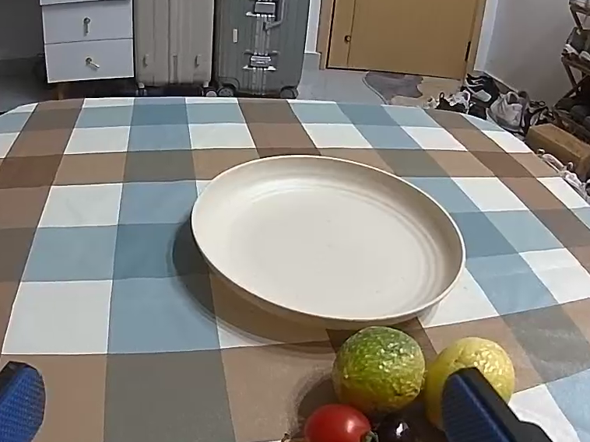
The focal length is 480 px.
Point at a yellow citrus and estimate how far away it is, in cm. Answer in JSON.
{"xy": [483, 356], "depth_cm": 21.3}
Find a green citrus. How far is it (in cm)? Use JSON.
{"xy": [377, 370], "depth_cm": 21.0}
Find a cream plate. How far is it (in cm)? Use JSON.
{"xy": [324, 243], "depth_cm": 35.4}
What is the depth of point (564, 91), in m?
1.797
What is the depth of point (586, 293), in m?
0.321
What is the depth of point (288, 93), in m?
1.860
